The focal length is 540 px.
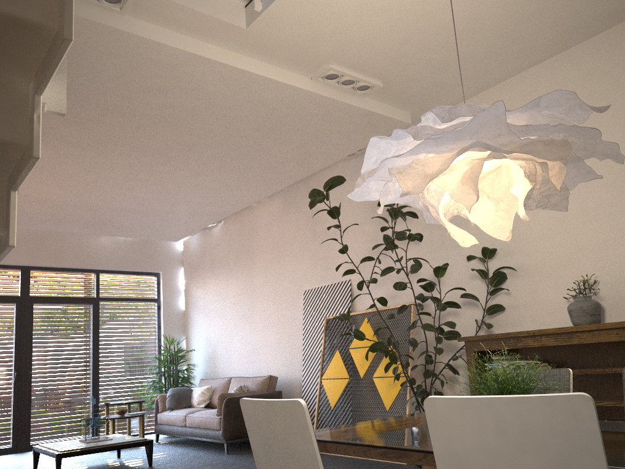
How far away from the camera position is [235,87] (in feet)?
15.7

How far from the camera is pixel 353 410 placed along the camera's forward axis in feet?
19.7

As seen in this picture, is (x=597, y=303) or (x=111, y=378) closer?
(x=597, y=303)

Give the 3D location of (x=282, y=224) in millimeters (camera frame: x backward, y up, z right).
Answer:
(-7974, 150, -440)

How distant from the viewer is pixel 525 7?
13.7 feet

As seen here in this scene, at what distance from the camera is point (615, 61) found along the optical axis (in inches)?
176

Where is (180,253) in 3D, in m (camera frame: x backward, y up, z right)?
(-10.50, -0.37, -2.54)

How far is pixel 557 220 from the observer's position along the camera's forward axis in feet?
15.5

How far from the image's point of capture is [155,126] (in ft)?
17.8

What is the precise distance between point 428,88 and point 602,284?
237 cm

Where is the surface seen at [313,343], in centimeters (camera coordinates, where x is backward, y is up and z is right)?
(-703, -142, 2)

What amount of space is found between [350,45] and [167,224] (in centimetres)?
532

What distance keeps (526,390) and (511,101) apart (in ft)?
12.7

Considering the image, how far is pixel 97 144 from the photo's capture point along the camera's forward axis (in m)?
5.73

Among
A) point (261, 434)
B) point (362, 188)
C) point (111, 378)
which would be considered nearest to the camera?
point (261, 434)

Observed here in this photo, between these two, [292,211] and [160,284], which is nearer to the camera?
[292,211]

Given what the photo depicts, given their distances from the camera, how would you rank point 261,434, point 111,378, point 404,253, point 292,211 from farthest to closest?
point 111,378, point 292,211, point 404,253, point 261,434

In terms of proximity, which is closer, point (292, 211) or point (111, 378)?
point (292, 211)

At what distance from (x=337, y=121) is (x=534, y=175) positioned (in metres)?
3.46

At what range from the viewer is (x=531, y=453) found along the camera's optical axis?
1309 mm

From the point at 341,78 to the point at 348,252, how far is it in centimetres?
243

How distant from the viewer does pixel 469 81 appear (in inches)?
206

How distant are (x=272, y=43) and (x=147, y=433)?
752 cm
